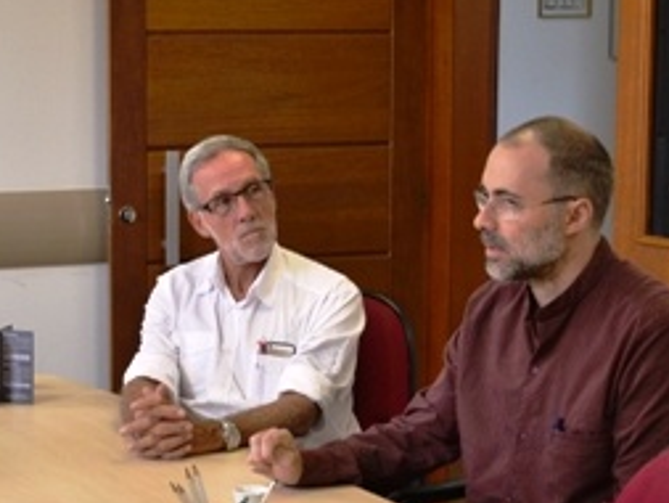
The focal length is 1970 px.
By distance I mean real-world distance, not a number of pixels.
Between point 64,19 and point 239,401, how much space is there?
7.00 feet

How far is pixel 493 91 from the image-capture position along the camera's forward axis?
761cm

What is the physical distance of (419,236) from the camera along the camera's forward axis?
6.37 metres

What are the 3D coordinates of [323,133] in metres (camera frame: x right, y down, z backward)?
(-0.03, -0.37, -6.20)

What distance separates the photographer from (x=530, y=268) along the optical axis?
3.57 metres

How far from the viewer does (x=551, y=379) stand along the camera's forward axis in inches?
139

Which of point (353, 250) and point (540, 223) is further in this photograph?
point (353, 250)

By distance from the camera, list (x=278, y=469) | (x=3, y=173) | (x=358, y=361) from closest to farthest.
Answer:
(x=278, y=469)
(x=358, y=361)
(x=3, y=173)

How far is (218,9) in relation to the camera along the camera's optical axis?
5.99 m

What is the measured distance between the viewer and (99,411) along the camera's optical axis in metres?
4.09

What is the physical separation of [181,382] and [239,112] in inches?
73.5

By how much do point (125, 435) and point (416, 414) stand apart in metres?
0.56

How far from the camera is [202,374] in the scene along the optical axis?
169 inches

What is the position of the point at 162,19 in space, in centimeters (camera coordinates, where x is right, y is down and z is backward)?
(-52, -69, -592)

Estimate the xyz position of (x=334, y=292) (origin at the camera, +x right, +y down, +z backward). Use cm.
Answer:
(0, 9, -422)

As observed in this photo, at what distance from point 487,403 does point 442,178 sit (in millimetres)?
2803

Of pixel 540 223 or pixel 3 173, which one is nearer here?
pixel 540 223

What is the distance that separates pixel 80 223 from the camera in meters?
6.06

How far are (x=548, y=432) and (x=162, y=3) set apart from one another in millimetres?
2784

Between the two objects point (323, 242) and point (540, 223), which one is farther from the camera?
point (323, 242)

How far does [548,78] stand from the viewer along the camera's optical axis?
7.97m

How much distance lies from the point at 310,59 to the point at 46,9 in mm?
831

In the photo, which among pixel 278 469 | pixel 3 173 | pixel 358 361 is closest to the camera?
pixel 278 469
